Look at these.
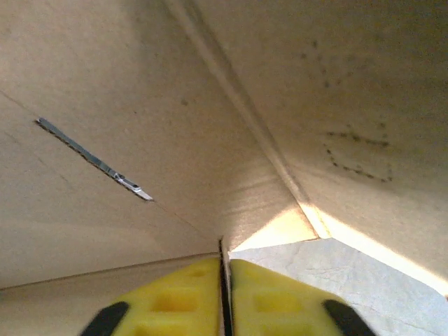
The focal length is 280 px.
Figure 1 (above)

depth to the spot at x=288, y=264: 10 inches
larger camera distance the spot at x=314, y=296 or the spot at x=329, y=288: the spot at x=329, y=288
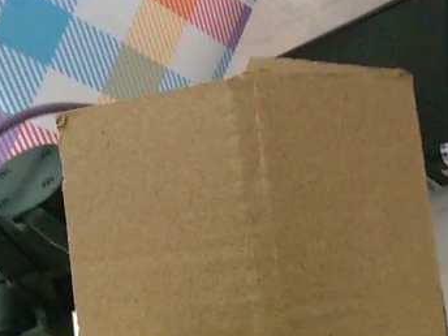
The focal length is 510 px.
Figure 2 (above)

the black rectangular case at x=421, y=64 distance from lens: 19 inches
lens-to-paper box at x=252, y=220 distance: 4 inches
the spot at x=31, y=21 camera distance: 30 inches
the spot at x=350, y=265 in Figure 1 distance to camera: 9 inches
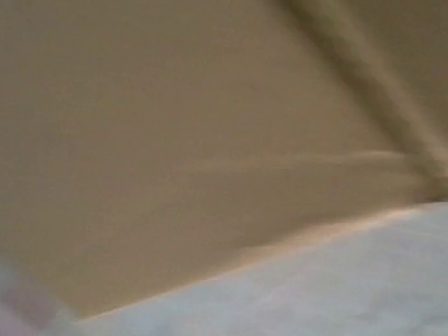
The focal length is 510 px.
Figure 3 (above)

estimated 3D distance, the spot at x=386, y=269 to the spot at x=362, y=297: 1 inch
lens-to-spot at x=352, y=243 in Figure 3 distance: 7 inches
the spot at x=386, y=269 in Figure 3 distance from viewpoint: 7 inches
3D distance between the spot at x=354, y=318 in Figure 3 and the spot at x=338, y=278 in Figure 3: 1 inch
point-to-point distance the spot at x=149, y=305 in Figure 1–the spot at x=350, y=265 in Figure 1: 8 inches
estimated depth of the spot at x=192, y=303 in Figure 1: 3 inches
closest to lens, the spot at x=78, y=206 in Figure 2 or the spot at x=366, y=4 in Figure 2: the spot at x=78, y=206 in Figure 2
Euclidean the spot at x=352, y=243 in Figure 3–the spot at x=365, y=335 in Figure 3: 2 inches
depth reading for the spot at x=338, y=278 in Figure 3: 7 inches
